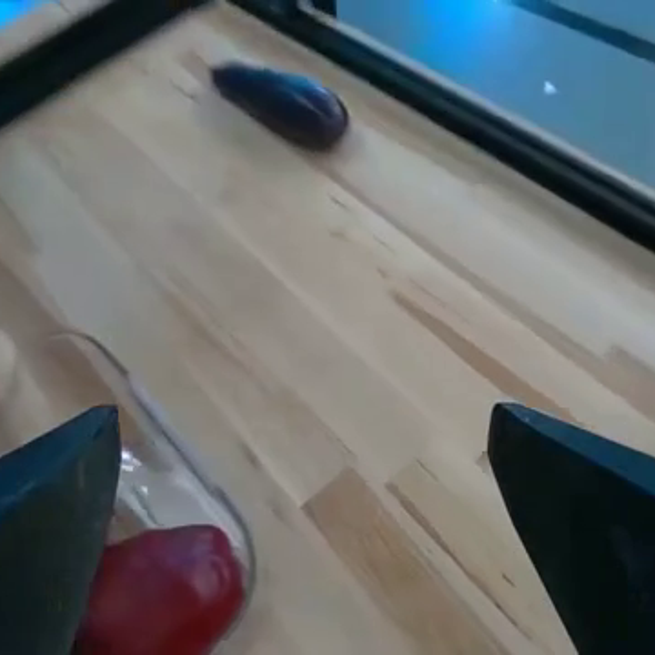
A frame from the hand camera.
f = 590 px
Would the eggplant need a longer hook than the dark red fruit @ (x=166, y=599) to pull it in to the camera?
yes
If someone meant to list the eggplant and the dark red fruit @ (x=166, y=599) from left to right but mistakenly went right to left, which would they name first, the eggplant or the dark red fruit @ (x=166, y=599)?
the eggplant
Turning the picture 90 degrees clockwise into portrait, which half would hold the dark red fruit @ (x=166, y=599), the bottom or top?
top
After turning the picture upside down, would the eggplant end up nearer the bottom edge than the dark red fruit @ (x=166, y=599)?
yes
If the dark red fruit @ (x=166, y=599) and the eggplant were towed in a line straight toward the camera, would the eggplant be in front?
no
